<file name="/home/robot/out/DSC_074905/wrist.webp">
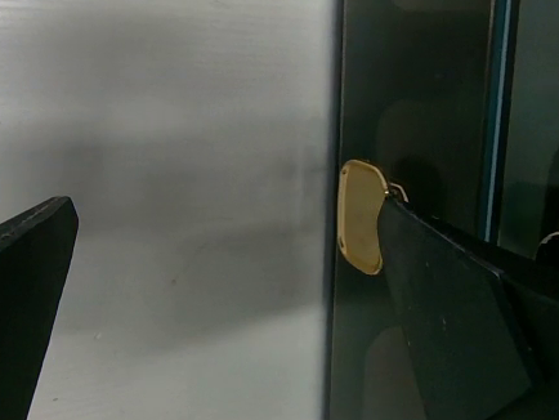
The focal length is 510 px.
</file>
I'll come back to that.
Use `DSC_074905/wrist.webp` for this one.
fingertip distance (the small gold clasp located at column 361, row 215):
59 millimeters
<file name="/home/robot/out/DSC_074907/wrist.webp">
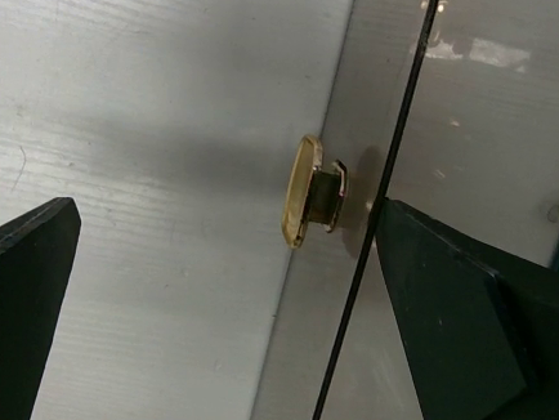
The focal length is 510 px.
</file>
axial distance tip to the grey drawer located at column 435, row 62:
79 millimeters
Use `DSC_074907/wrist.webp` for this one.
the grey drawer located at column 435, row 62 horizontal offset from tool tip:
87 millimeters to the right
